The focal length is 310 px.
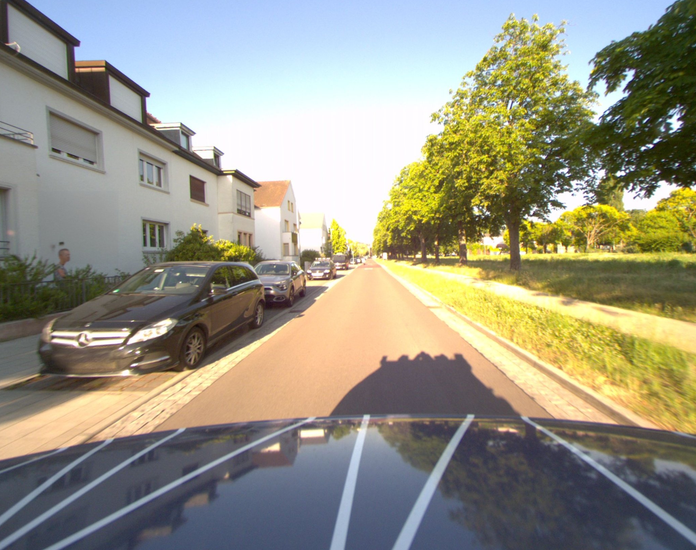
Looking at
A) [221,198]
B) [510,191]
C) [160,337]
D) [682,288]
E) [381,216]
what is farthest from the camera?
[381,216]

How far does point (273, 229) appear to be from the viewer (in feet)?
116

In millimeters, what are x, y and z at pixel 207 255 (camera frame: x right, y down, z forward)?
(-6306, -905, 14238)

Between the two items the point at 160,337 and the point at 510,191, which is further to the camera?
the point at 510,191

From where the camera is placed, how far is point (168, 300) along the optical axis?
5.21m

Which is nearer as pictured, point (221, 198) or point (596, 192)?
point (596, 192)

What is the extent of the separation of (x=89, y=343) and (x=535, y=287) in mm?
12289

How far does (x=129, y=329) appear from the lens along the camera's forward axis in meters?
4.16

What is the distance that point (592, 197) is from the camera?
13441 millimetres

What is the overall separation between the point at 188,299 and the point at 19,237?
276 inches

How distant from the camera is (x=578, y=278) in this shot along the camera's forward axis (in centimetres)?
1155

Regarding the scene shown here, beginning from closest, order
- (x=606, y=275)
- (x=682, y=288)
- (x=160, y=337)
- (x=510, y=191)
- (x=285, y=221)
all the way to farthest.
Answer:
(x=160, y=337), (x=682, y=288), (x=606, y=275), (x=510, y=191), (x=285, y=221)

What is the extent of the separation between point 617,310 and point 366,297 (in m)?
7.83

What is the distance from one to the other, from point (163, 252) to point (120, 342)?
44.6 feet

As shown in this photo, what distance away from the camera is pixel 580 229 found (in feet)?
180

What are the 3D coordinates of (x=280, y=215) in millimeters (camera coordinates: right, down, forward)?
(-7633, -6821, 35361)

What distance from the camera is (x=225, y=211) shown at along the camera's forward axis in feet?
68.8

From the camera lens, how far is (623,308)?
7198mm

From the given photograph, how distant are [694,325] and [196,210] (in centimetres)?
2070

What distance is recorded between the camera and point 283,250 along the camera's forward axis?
36276mm

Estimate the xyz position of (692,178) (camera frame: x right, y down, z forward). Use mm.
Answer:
(9782, -2753, 8026)

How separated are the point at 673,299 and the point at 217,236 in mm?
21828
